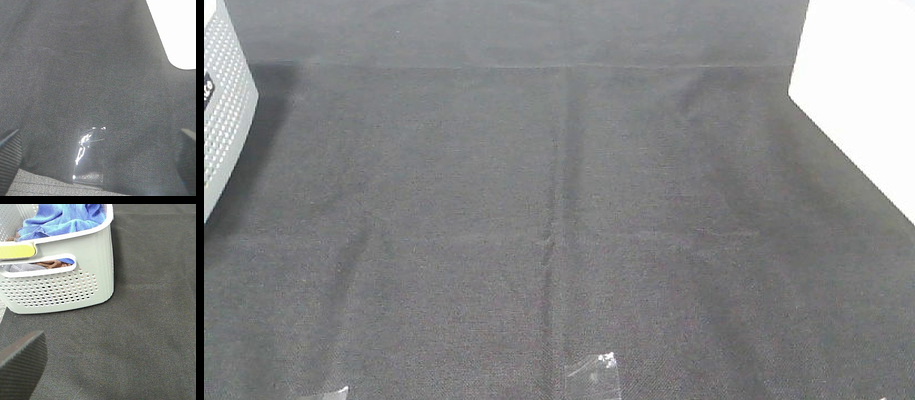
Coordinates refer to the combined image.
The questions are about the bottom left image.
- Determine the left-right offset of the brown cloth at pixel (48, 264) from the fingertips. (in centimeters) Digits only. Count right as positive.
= -17.6
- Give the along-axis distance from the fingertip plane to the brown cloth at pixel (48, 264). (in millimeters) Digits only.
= 359
